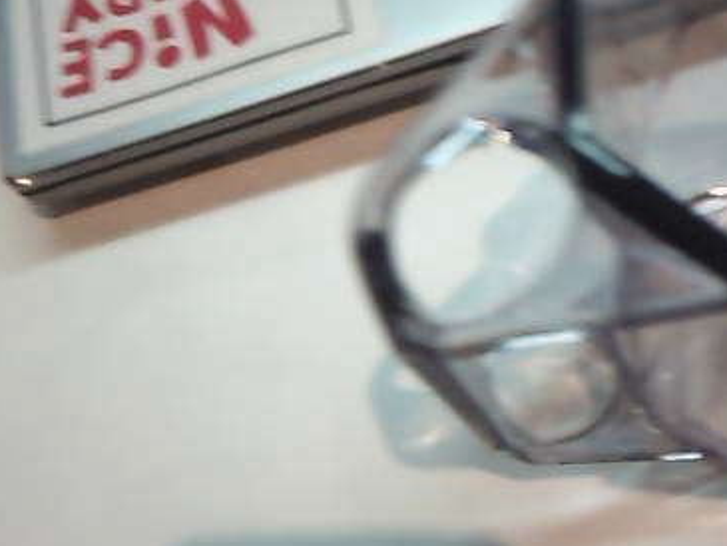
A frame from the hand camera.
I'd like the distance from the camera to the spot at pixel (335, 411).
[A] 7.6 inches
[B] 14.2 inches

A

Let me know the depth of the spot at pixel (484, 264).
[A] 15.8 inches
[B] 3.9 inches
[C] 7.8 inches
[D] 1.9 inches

C

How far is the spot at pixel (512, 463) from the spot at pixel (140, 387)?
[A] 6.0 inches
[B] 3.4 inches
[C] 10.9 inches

B

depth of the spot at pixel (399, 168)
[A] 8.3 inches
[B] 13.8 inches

A

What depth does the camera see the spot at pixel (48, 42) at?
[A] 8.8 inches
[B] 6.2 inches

A

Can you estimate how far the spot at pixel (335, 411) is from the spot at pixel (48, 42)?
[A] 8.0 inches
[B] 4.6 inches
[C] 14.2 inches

B

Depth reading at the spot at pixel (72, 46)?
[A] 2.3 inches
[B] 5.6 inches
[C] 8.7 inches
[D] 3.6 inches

C

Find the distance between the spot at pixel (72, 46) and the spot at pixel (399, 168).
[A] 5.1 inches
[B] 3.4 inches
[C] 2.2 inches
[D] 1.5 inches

B

